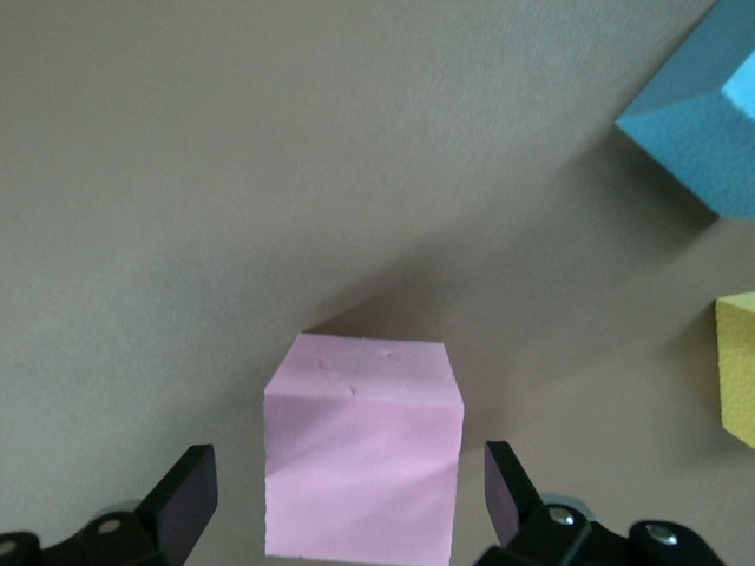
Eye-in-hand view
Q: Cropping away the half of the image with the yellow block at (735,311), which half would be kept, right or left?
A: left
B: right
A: A: left
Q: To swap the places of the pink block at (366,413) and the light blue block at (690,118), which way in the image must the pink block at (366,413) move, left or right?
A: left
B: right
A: B: right
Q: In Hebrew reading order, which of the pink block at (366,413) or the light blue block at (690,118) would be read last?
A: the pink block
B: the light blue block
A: A: the pink block
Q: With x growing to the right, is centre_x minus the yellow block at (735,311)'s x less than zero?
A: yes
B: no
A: A: yes
